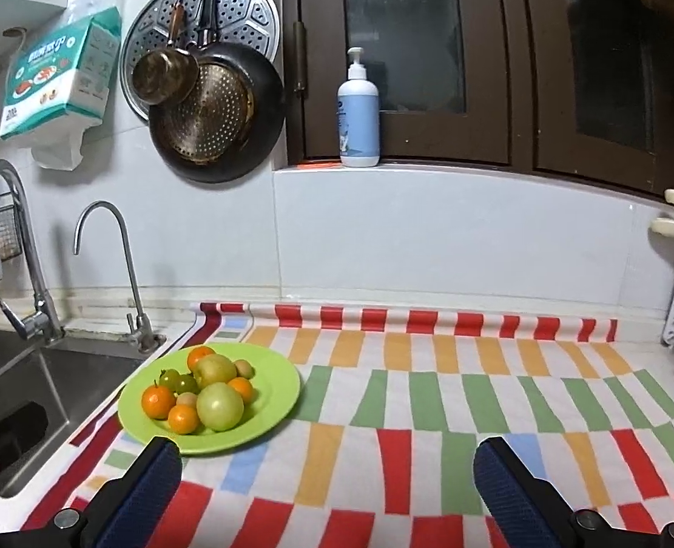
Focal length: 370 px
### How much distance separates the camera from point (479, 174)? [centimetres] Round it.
About 51 cm.

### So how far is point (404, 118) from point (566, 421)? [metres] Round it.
About 0.50 m.

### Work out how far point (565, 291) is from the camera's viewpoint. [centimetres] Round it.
About 54 cm.

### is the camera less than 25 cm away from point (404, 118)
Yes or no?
No.

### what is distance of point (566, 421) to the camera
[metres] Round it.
About 0.35 m.

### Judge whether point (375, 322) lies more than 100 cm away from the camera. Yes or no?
No.

